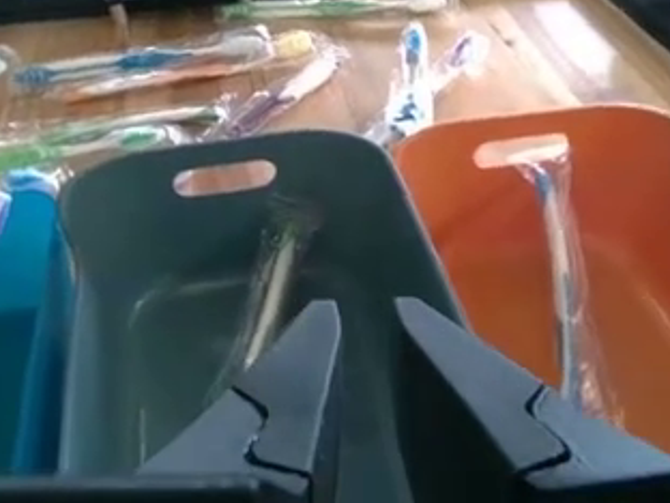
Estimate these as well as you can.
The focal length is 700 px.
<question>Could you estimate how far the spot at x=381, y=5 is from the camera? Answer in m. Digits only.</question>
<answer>0.573</answer>
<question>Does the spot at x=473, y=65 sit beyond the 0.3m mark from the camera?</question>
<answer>Yes.</answer>
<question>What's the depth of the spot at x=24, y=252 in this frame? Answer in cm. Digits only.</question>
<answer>32.6</answer>
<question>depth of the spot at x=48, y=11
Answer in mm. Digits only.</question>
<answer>568</answer>
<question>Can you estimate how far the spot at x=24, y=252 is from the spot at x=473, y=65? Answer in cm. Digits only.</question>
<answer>34.3</answer>
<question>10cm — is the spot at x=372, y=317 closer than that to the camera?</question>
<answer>No.</answer>
